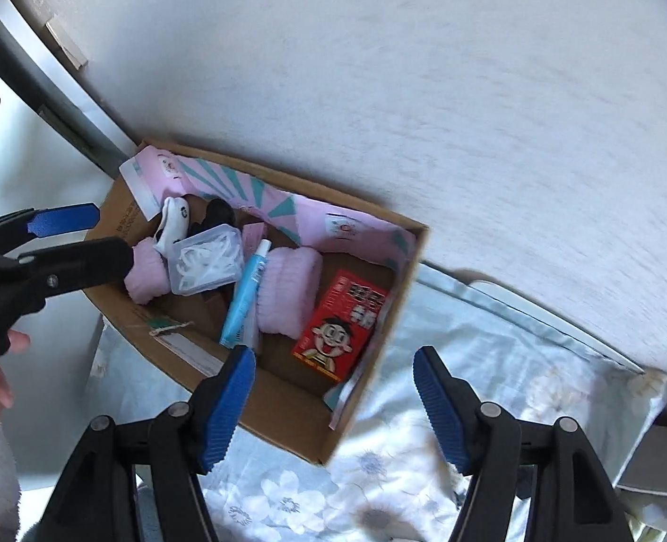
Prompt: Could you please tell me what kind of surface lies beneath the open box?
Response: The box is resting on a pale blue cloth with a floral pattern.

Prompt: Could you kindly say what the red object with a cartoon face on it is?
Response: It is a small red carton printed with a cartoon character.

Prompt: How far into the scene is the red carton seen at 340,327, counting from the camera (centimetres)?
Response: 22.5 centimeters

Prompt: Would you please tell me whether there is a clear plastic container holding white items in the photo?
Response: Yes, there is a small clear container with white items inside it.

